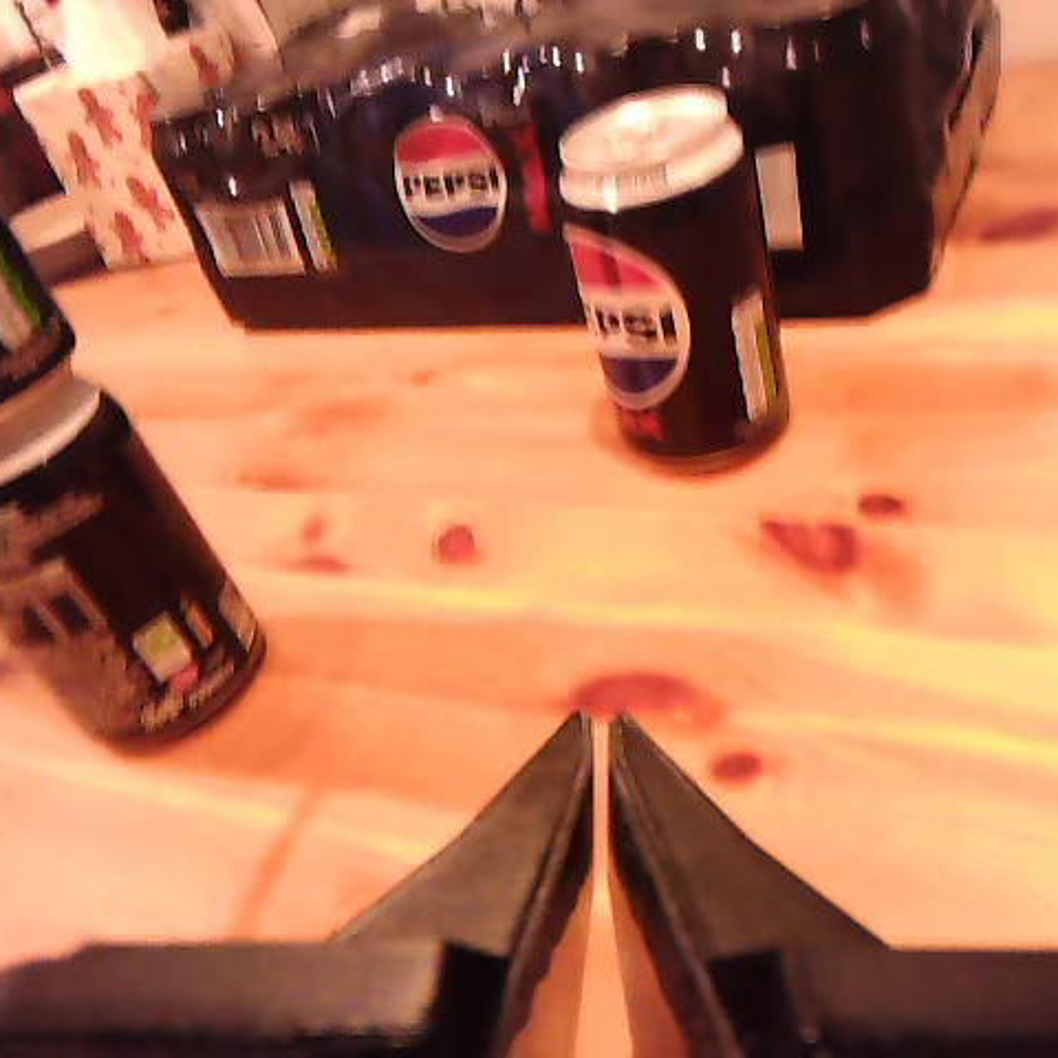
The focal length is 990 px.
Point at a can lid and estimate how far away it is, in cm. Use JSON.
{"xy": [660, 144], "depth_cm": 30.3}
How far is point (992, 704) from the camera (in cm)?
25.5
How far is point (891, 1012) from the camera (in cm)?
5.3
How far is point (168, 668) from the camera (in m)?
0.304
